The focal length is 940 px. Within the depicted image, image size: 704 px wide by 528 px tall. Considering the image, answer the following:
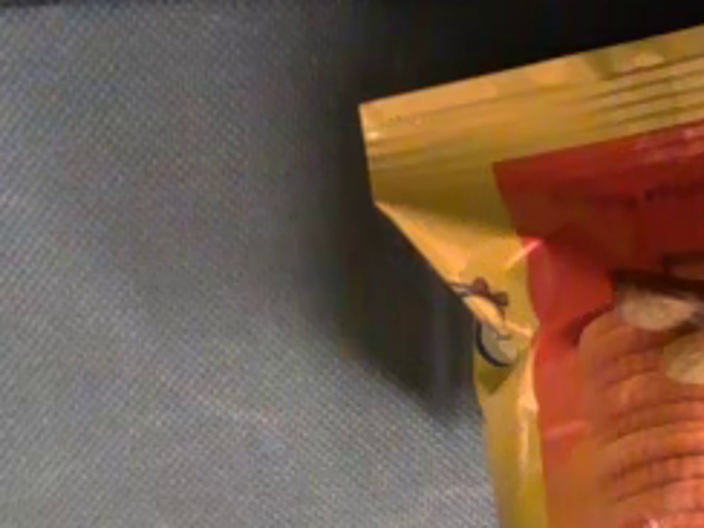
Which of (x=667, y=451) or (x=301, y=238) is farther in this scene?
(x=301, y=238)

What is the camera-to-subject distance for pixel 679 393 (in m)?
0.093

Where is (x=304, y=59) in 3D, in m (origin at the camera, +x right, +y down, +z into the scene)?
(-0.005, -0.023, 0.111)

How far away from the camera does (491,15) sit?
109mm

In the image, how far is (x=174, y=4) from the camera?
0.363 feet

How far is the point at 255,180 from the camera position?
11.4cm

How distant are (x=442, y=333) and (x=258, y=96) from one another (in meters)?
0.036

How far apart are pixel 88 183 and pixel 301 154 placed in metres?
0.026

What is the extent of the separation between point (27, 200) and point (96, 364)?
2.2 cm

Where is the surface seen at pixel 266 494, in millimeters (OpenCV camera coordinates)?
(-11, 30, 123)

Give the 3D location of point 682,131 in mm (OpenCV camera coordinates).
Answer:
(35, -14, 98)

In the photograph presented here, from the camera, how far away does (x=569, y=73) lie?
99mm

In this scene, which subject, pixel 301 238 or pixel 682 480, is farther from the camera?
pixel 301 238

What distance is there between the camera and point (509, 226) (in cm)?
9.8

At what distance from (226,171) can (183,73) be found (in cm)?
1.2

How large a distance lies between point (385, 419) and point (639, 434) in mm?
37

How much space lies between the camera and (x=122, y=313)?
0.389ft

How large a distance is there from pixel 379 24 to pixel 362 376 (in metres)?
0.043

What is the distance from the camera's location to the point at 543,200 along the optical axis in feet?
0.324

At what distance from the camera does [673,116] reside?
0.098 m
